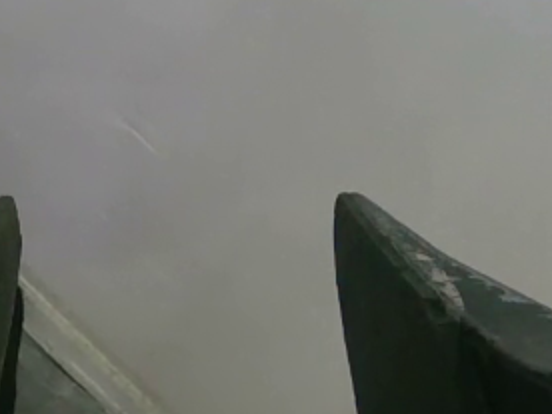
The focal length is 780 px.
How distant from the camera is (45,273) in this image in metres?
0.365

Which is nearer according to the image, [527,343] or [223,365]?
[527,343]

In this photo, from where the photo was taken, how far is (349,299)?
5.42 inches

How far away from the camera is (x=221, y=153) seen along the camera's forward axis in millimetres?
278

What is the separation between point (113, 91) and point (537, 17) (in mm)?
147

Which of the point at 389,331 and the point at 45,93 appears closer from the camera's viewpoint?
the point at 389,331

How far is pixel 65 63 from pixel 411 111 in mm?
128

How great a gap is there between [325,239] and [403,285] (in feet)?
0.584

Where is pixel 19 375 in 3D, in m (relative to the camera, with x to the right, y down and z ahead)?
(-0.120, 0.079, 0.365)

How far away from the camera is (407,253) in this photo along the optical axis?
0.115 metres

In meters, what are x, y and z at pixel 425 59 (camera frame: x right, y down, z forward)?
(0.043, -0.043, 0.229)

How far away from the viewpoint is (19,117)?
0.309 metres

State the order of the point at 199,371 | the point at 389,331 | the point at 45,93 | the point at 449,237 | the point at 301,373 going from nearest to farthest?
1. the point at 389,331
2. the point at 449,237
3. the point at 45,93
4. the point at 301,373
5. the point at 199,371

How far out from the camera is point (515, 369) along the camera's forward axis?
7.7 centimetres

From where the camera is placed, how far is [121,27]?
10.30 inches

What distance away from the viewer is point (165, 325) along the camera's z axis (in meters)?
0.351

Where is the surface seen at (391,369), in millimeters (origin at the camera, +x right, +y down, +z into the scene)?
(16, 22, 114)

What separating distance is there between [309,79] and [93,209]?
0.404ft

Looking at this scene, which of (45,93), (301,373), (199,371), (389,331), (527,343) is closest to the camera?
(527,343)

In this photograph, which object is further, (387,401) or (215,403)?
(215,403)

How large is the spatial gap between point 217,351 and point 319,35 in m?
0.164

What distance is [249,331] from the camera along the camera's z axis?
0.329 metres

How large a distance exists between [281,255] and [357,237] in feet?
0.545
